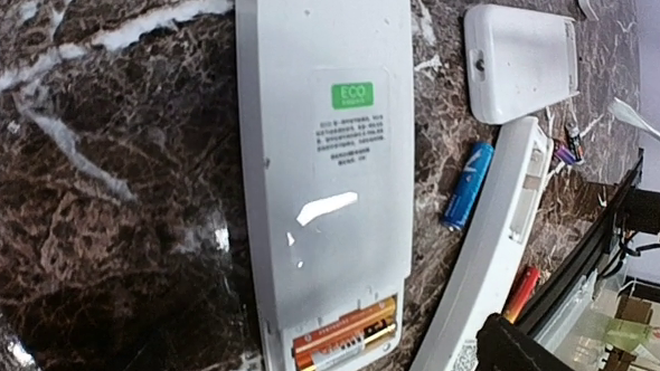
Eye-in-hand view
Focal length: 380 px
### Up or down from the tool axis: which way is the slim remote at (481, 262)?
Move the gripper down.

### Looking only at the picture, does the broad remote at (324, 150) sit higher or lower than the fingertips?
The broad remote at (324, 150) is higher in the picture.

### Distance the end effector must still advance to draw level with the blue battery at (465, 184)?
Looks like 77 mm.

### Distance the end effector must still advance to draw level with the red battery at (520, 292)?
Looks like 96 mm.

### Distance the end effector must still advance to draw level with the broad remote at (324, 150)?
Looks like 29 mm.

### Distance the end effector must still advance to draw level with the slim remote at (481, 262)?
Looks like 62 mm.

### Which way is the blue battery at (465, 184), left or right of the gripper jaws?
That's right.

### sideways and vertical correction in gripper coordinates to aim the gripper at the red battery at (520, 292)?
Go 130 mm to the right and 94 mm down.

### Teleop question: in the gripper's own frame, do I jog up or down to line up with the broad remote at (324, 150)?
You'd move up.

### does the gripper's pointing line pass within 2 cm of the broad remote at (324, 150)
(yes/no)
No.

